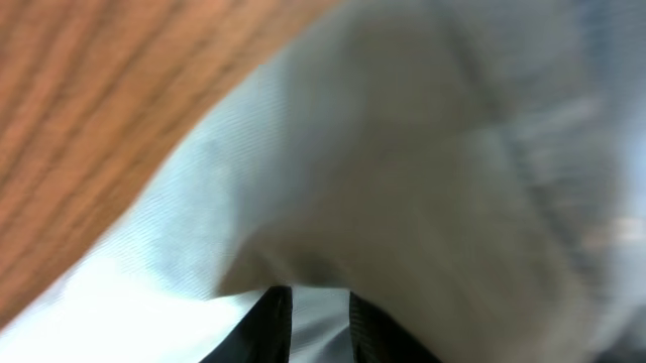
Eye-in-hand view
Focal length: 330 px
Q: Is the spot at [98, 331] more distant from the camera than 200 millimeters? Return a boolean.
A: false
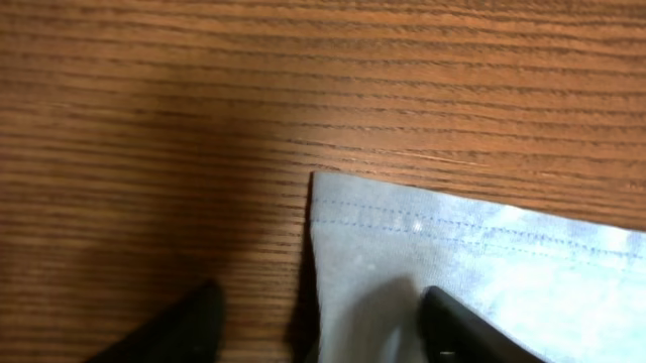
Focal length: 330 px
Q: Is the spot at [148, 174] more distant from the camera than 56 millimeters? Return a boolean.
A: true
